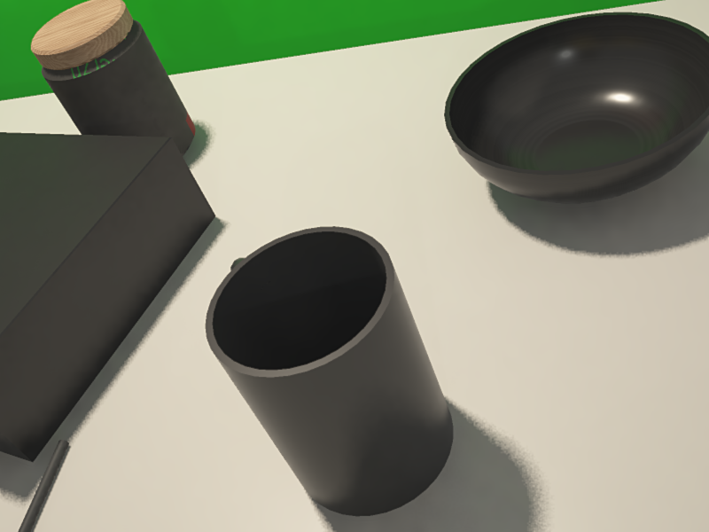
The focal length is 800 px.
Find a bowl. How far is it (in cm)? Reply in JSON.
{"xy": [583, 105], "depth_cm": 48.8}
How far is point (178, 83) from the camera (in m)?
0.690
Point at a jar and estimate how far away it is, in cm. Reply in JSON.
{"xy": [110, 74], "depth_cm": 53.6}
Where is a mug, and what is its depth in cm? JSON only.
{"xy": [346, 401], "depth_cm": 29.1}
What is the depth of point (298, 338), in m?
0.364
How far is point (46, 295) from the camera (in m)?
0.422
